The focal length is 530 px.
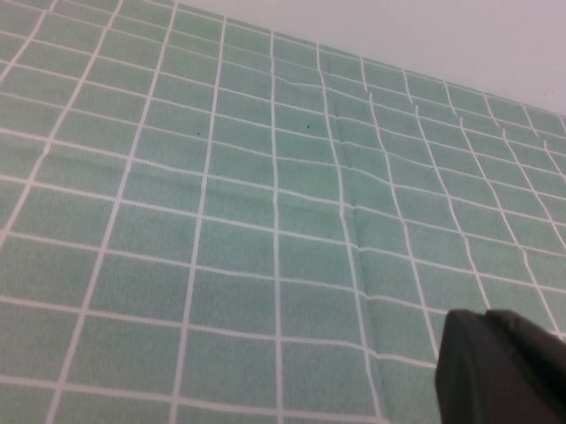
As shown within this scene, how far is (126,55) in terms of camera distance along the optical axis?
490mm

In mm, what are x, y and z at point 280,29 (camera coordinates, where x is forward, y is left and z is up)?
(615, -4, 217)

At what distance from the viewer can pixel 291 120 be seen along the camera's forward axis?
19.49 inches

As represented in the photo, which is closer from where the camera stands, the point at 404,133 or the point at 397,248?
the point at 397,248

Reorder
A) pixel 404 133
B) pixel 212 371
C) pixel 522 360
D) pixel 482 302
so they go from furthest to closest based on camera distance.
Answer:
pixel 404 133
pixel 482 302
pixel 212 371
pixel 522 360

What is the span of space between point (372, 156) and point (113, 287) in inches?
10.74

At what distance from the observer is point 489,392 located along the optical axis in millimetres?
79

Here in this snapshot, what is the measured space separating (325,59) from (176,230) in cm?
33.7

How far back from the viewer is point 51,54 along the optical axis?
1.496ft

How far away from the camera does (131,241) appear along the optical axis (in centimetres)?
33.6

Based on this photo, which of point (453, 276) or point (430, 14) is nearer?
point (453, 276)

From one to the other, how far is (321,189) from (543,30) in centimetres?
35.8

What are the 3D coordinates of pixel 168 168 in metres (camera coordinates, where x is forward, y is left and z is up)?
(0.397, 0.081, 0.038)

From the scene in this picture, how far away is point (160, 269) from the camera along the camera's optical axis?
1.071ft

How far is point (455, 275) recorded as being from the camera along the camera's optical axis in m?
0.40

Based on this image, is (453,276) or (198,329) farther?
(453,276)

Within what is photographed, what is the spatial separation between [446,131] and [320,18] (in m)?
0.19

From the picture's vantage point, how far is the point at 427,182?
48.2 cm

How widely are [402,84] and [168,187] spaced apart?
34.8 cm

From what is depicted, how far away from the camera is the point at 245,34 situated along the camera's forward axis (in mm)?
592

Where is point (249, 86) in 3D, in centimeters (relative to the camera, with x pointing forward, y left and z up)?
(51.9, 2.7, 12.9)

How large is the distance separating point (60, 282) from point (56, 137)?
0.433 ft

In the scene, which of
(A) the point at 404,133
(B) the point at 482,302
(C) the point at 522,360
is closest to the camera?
(C) the point at 522,360
